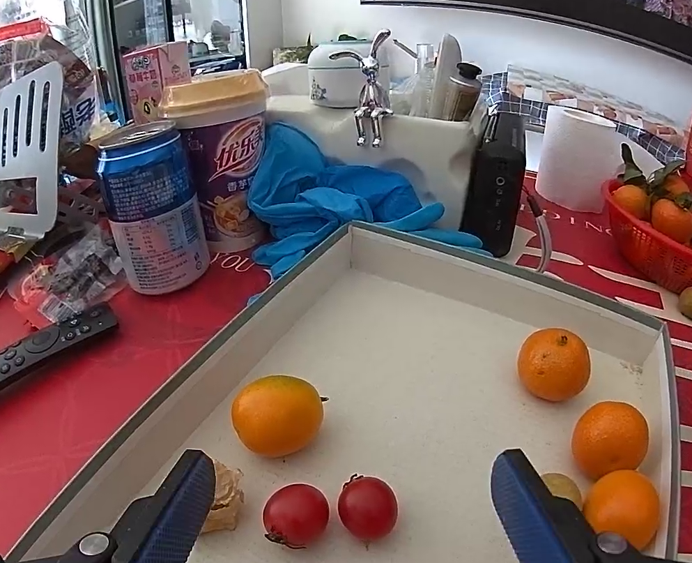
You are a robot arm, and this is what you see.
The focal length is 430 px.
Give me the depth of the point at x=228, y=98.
25.6 cm
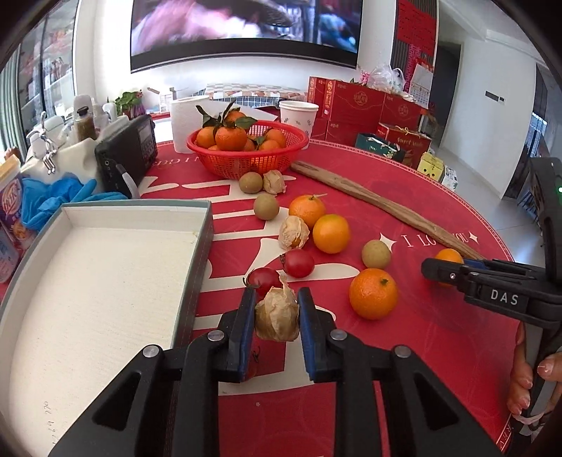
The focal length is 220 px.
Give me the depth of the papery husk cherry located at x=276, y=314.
10.3 cm
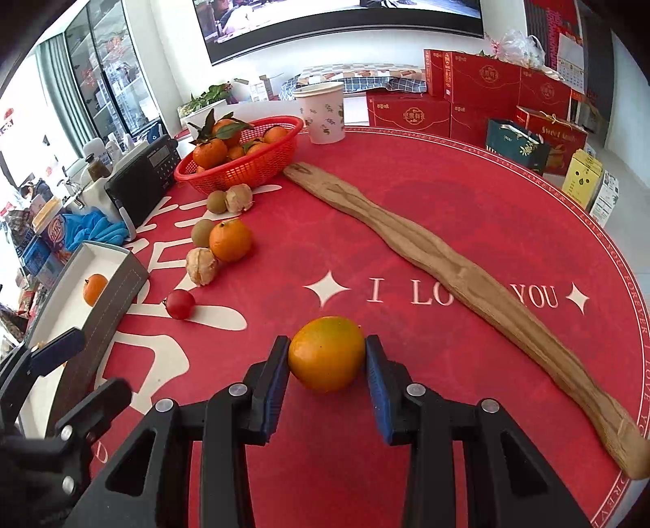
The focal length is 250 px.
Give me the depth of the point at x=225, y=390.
7.5 cm
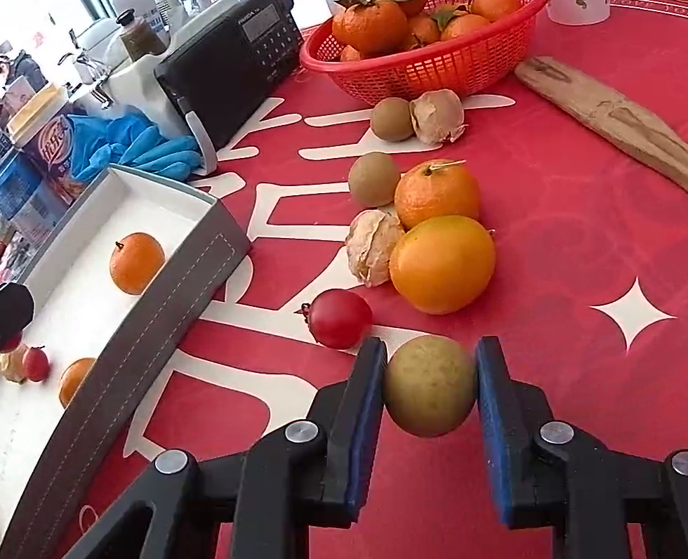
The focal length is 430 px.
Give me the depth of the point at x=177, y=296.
20.5 cm
